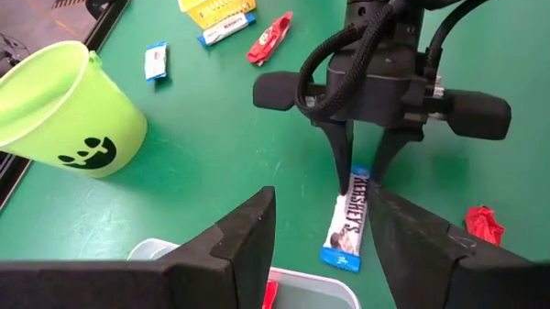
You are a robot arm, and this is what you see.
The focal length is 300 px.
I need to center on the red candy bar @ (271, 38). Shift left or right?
Left, judging by the image.
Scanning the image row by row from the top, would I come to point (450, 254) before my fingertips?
No.
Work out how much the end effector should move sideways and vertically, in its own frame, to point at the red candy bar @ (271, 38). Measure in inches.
You'd move 1.7 inches to the left and 2.2 inches up.
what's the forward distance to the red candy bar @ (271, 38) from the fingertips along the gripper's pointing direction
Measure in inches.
13.2 inches ahead.
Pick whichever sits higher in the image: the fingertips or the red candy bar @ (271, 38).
The red candy bar @ (271, 38) is higher in the image.
